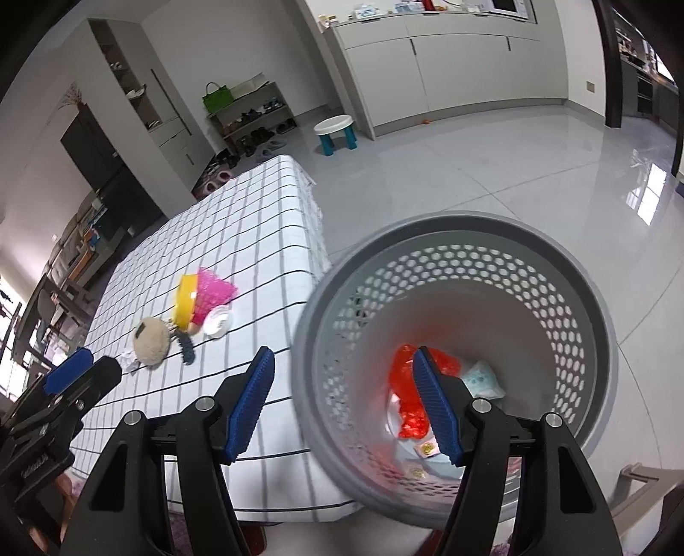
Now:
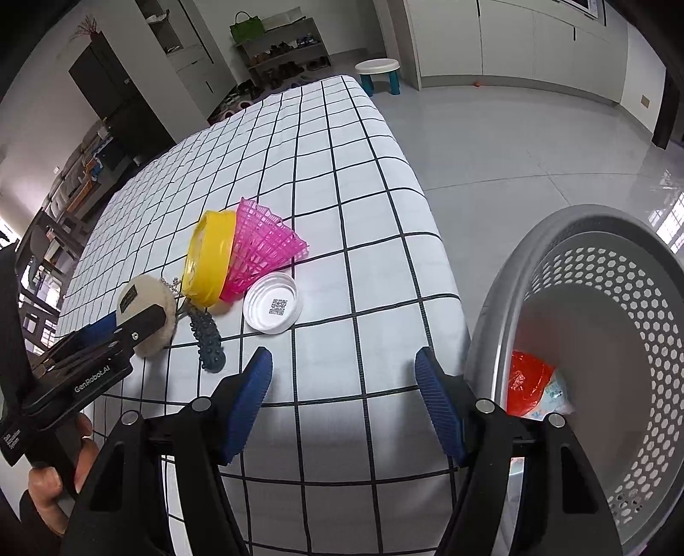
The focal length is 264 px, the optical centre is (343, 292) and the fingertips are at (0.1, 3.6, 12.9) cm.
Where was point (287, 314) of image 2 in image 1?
[224, 327]
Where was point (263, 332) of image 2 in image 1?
[214, 337]
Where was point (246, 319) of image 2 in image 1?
[205, 331]
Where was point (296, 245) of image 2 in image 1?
[228, 289]
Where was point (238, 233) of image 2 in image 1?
[200, 287]
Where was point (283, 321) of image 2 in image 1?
[221, 331]
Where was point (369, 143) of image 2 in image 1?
[281, 216]
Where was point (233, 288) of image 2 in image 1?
[199, 317]
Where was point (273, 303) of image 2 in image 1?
[219, 322]
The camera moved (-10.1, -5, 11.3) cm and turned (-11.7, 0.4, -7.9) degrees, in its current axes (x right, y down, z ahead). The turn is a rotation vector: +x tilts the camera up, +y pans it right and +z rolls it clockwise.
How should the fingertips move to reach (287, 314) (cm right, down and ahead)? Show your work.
Same point in image 1: (224, 327)
Lens distortion: too large to triangulate
Depth: about 16.3 cm
Right of the camera = (x - centre x) * depth / focal length = (287 - 343) * 16.3 / 264 = -3.5 cm
Down from the camera = (y - centre y) * depth / focal length = (314 - 292) * 16.3 / 264 = 1.4 cm
Offset = (right, down, depth) - fingertips = (-3.5, 1.4, 16.3) - (0.1, 3.6, 12.9) = (-3.6, -2.2, 3.4) cm
If I closed now, would that point be between the fingertips? no
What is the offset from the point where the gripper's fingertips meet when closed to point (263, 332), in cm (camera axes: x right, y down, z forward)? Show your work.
Same point in image 1: (214, 337)
Lens distortion: small
With the camera's turn undone = (214, 337) rotated by (11.7, -0.4, 7.9) degrees = (211, 265)
Shift in y = 265 - 332 = -67 px
Pixels from centre = 265 - 292 = -27 px
Depth = (focal length * move down - pixels from centre * move ahead) / shift = (264 * (-5) - (-27) * 11.3) / (-67) = (-1320 - (-305.1)) / (-67) = -1014.9 / (-67) = 15.1 cm
Right of the camera: about -4.8 cm
Down from the camera: about 2.4 cm
Offset = (right, down, depth) - fingertips = (-4.8, 2.4, 15.1) - (0.1, 3.6, 12.9) = (-4.9, -1.2, 2.2) cm
If I closed now, would that point be between the fingertips? no
